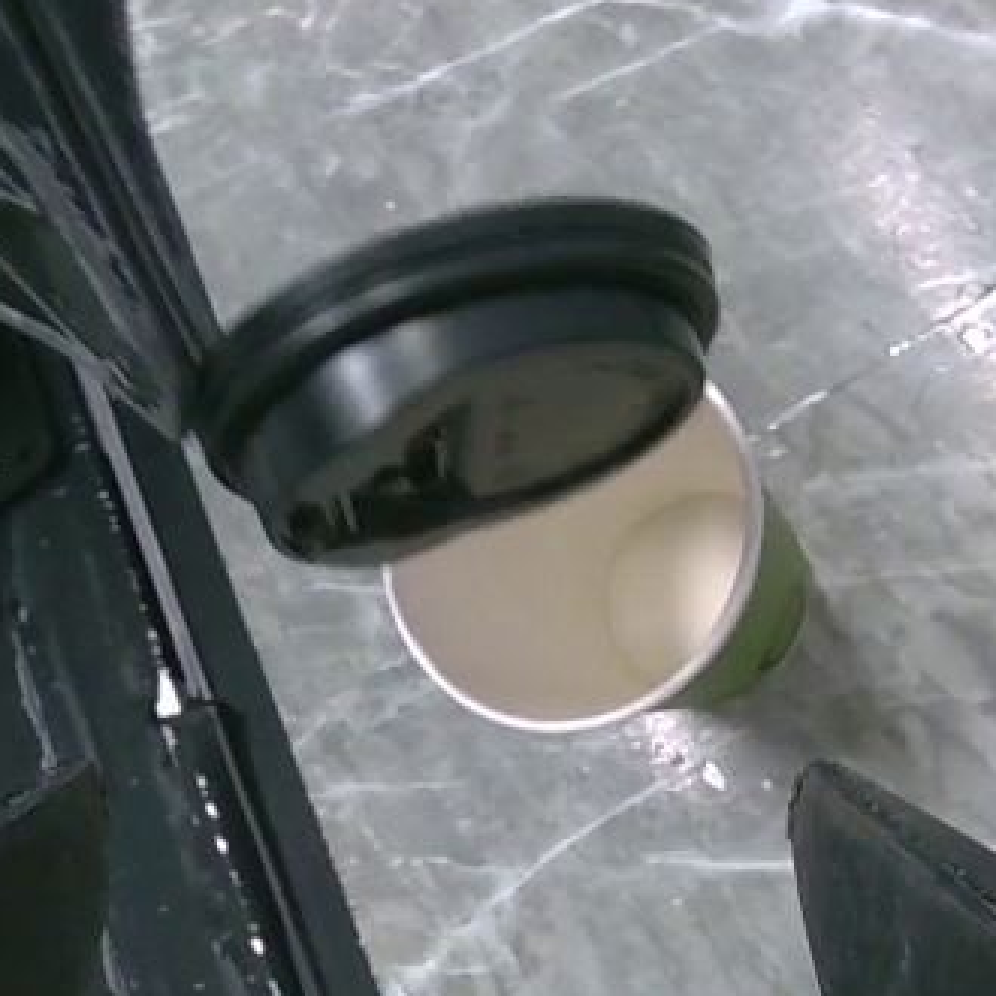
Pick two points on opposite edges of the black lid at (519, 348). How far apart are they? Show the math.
Physical size: about 8.1 cm
Edge pixels: (213, 467), (711, 275)
Size in the image = sqrt((711 - 213)^2 + (467 - 275)^2) = 534 px
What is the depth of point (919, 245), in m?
0.338
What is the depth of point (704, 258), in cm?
17.6
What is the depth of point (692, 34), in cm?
37.8
